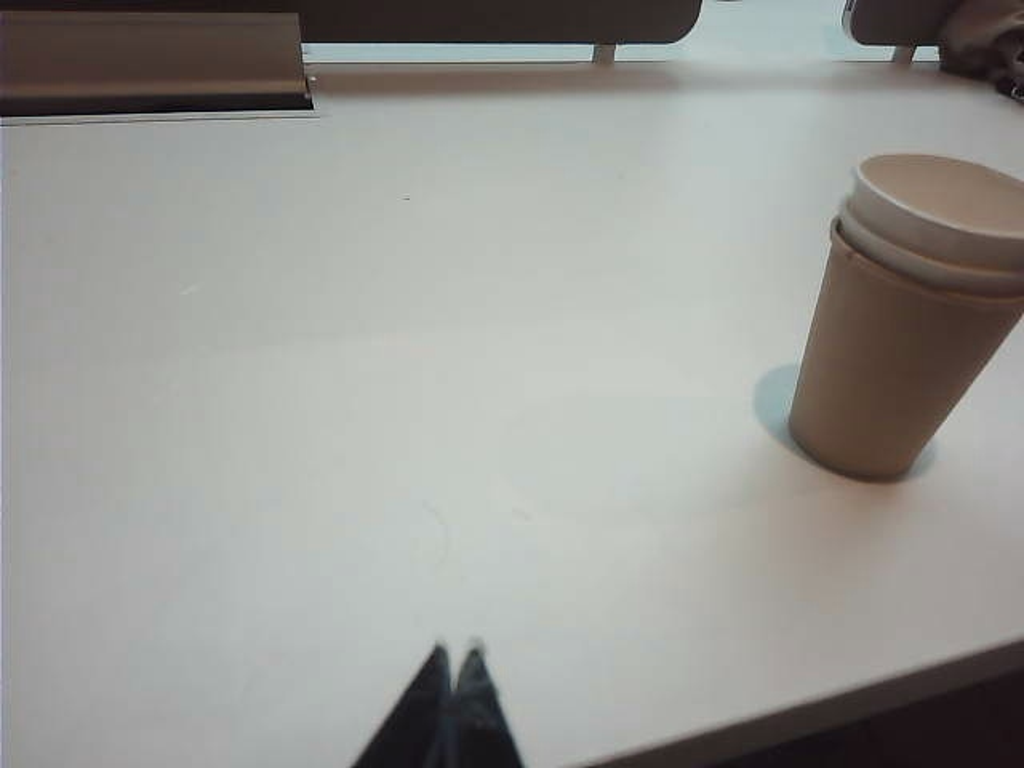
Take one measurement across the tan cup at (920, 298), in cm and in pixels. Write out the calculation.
Real size ~ 12.9 cm
Endpoints: (880, 478), (952, 161)
Size in pixels = sqrt((952 - 880)**2 + (478 - 161)**2) = 325 px
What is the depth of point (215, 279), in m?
0.392
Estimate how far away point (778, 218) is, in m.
0.508
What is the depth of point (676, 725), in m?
0.214
